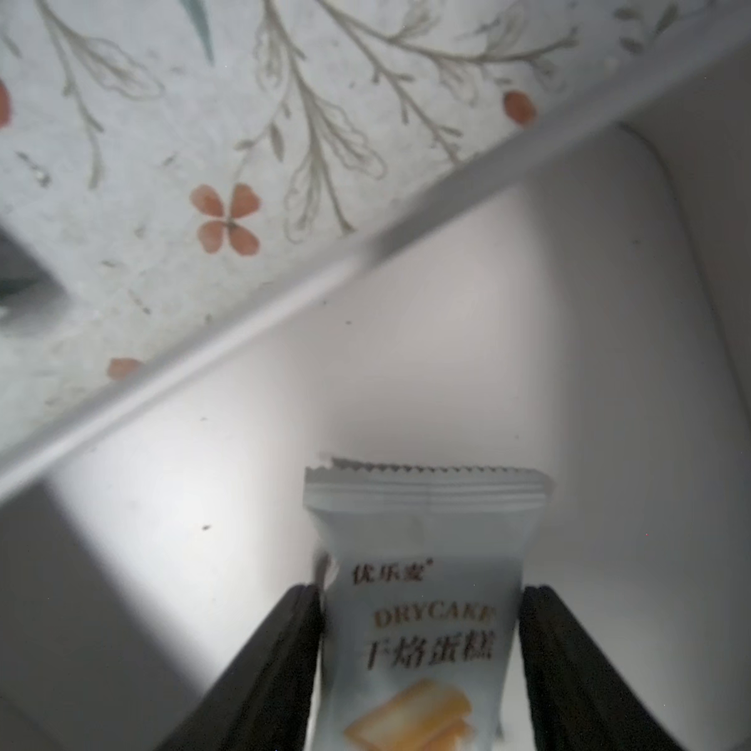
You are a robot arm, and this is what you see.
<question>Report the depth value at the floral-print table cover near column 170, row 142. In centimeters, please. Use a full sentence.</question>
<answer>From the lens, the floral-print table cover is about 8.2 cm away.</answer>
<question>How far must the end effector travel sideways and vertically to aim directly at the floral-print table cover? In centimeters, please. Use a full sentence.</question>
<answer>In the plane perpendicular to the gripper's axis, the tool must move to align with the floral-print table cover by 5.0 cm left and 8.8 cm up.</answer>
